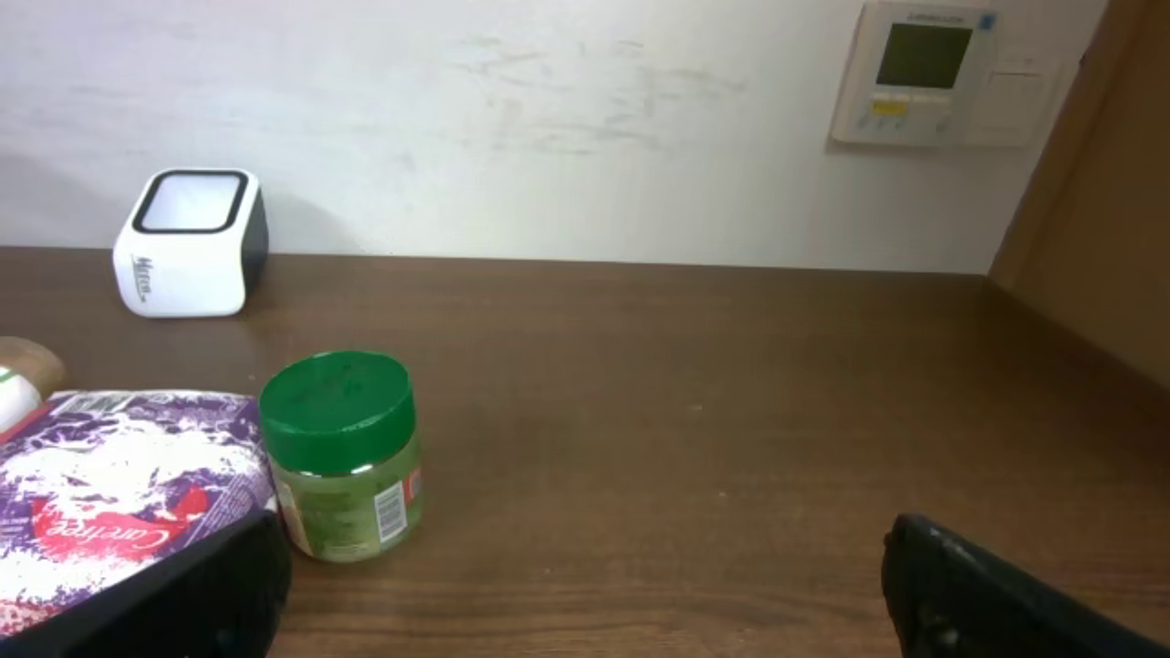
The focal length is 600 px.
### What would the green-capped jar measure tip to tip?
10.1cm.

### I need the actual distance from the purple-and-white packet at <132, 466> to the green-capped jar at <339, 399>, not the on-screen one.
8.7cm.

